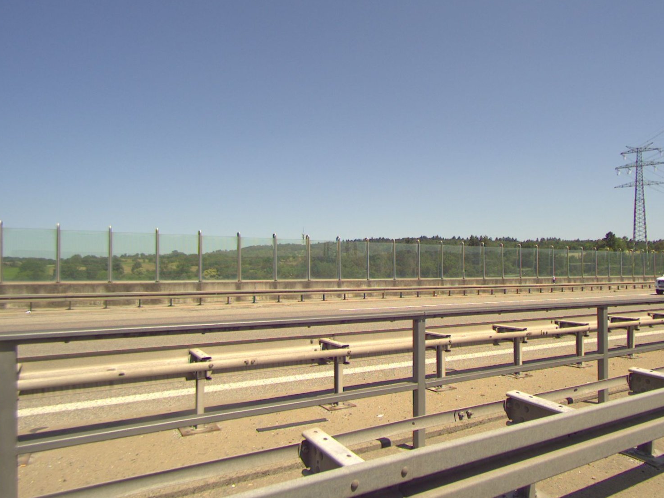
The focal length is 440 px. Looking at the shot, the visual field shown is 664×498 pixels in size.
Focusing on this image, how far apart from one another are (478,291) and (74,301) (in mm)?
23454

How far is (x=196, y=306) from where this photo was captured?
20618 mm

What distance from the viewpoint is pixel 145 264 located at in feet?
70.6

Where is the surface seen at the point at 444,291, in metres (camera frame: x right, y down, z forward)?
(7.55, 2.74, 29.53)

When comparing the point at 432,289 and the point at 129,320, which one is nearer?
the point at 129,320

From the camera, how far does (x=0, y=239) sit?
19098 millimetres

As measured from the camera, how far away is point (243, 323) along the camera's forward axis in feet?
42.8

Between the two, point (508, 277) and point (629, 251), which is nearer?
point (508, 277)

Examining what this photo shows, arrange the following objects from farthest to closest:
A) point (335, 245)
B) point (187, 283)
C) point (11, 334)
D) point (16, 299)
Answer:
point (335, 245)
point (187, 283)
point (16, 299)
point (11, 334)

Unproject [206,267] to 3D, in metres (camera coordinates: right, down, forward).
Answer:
(-6.42, 0.93, 23.13)

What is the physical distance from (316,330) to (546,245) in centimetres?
3098

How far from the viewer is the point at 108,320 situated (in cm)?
1467

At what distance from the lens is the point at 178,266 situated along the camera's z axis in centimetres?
2230

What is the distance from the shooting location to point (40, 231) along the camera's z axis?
19.7 metres

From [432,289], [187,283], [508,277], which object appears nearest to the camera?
[187,283]

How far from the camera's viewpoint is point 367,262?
90.1 ft

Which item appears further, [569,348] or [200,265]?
[200,265]

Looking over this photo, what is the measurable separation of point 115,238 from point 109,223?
0.71 metres

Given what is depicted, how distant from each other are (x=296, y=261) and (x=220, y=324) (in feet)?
155

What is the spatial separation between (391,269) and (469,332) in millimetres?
23179

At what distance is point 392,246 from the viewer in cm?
2831

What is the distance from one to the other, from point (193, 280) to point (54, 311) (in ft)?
20.0

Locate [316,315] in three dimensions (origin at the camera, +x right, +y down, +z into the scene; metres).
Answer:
(-0.52, 2.20, 15.36)
